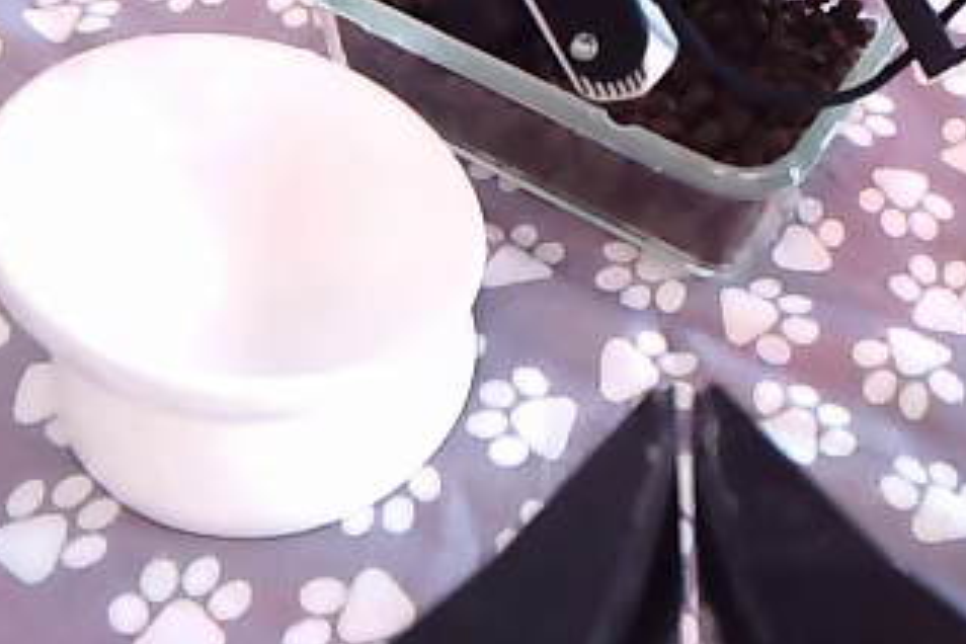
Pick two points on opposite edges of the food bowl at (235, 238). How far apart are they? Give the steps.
Actual span ≈ 14.5 cm
Opposite edges: (136, 40), (363, 504)
Span in the image = √((363 − 136)² + (504 − 40)²) = 517 px
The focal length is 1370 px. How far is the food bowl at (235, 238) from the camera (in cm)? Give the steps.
Distance from the camera = focal length × actual span / span in the image = 1370 × 14.5 / 517 = 38.4 cm
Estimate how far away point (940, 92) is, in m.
0.518
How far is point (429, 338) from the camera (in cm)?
35.0
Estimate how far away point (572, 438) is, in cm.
40.4
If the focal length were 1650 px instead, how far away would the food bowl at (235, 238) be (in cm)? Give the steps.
Distance from the camera = focal length × actual span / span in the image = 1650 × 14.5 / 517 = 46.3 cm
